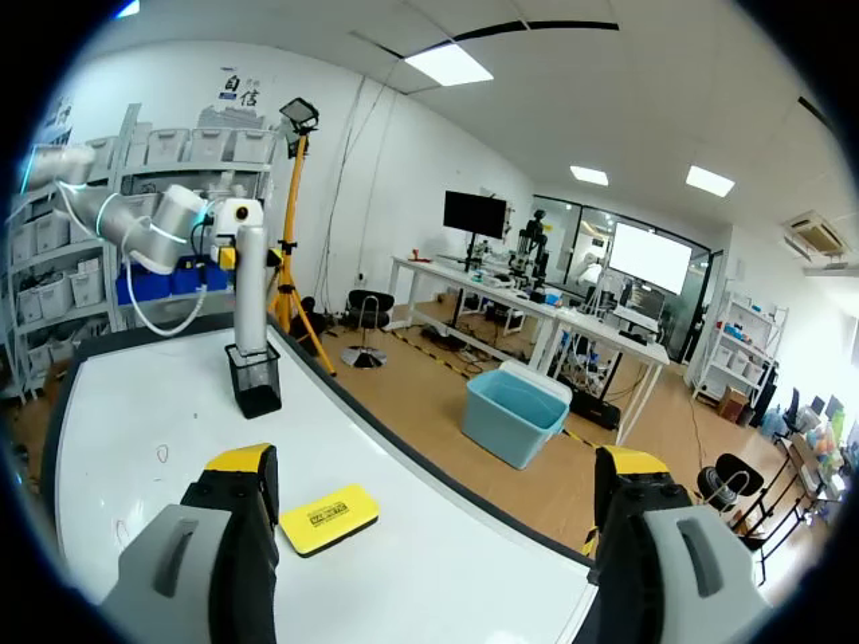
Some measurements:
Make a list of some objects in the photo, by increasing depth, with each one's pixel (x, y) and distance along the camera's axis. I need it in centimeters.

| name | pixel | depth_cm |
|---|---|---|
| yellow whiteboard eraser | [310, 529] | 21.1 |
| white storage bin | [250, 145] | 126.9 |
| white desk | [651, 354] | 129.3 |
| light blue plastic bin | [510, 417] | 132.3 |
| white display screen | [636, 252] | 159.3 |
| black stool | [368, 309] | 186.8 |
| black computer monitor | [479, 215] | 235.0 |

